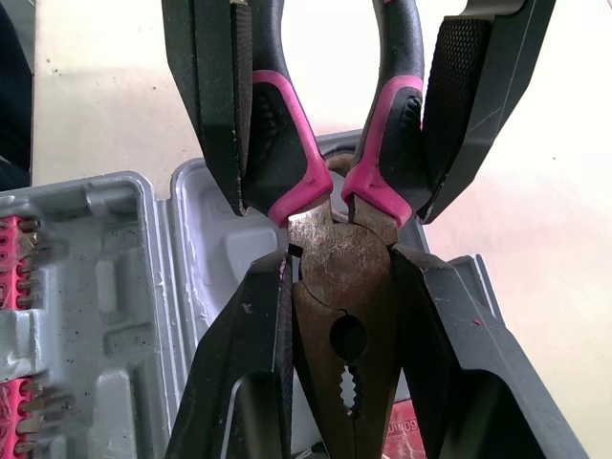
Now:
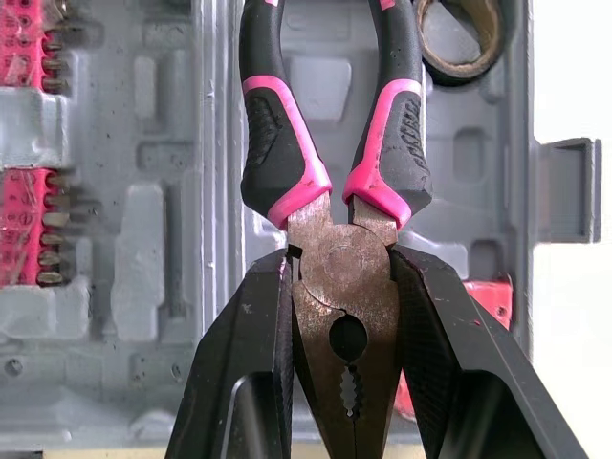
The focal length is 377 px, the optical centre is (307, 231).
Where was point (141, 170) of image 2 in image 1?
[108, 357]
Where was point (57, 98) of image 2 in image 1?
[30, 311]
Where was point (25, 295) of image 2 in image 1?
out of view
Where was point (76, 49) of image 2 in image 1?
[46, 265]
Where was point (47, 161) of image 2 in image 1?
[21, 370]
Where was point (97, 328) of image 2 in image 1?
out of view
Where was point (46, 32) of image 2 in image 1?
[20, 260]
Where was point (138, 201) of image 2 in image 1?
[106, 390]
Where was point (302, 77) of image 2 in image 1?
[237, 249]
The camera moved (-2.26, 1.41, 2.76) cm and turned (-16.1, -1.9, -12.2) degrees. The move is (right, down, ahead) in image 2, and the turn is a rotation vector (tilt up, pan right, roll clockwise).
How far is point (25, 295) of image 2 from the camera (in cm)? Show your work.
Match in image 1: out of view, so can't triangulate
Depth ≈ 14.4 cm
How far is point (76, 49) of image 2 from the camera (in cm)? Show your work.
Match in image 1: (46, 265)
Lens distortion: small
Corrected for the turn = (46, 265) rotated by (16.1, 1.9, 12.2) degrees = (65, 103)
Shift in y = 103 - 49 = 54 px
Pixels from centre = 103 - 231 = -128 px
Depth = (focal length × move down - pixels from centre × move ahead) / shift = (377 × 1.41 - (-128) × 2.76) / 54 = (531.57 - (-353.28)) / 54 = 884.85 / 54 = 16.4 cm
